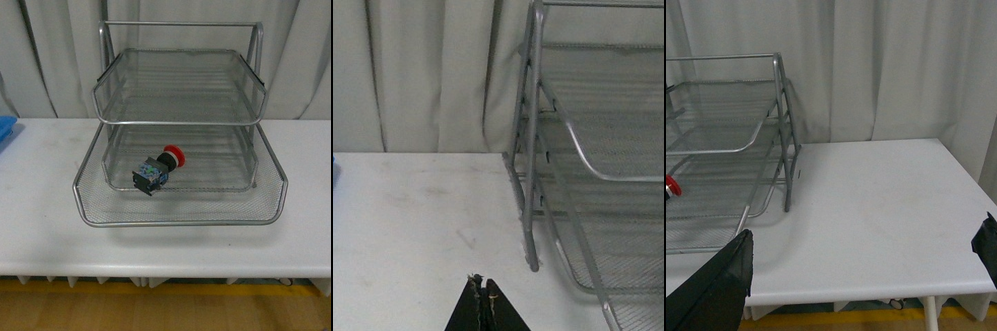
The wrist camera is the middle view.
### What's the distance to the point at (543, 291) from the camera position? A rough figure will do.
44 centimetres

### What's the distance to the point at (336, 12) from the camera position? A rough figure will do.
55 centimetres

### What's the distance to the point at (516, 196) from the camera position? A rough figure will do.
59 centimetres

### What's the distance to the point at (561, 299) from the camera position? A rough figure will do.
43 centimetres

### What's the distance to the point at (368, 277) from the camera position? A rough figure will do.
43 centimetres

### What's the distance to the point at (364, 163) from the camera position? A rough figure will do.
66 centimetres

